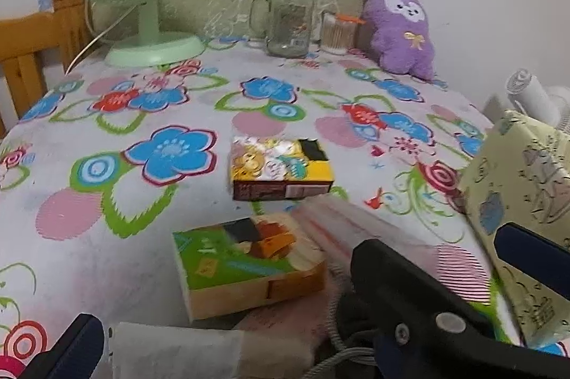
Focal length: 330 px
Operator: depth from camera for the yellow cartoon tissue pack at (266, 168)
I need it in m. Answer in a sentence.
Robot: The depth of the yellow cartoon tissue pack at (266, 168) is 0.228 metres.
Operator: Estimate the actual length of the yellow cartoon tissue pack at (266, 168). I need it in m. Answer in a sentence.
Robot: Based on the photo, the length of the yellow cartoon tissue pack at (266, 168) is estimated at 0.074 metres.
